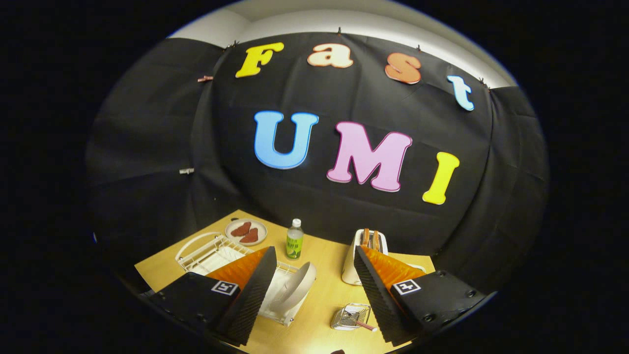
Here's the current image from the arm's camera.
Question: How distant is the white dish rack at (216, 253) from the surface at (378, 74), in meters? Return JSON.
Answer: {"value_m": 1.212}

Question: how far away is the white dish rack at (216, 253) from the camera in this shot
I need it in meters. Return JSON.
Answer: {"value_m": 0.502}

Question: Checking: how far is the surface at (360, 73) from my camera right now, in meters? Return JSON.
Answer: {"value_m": 0.617}

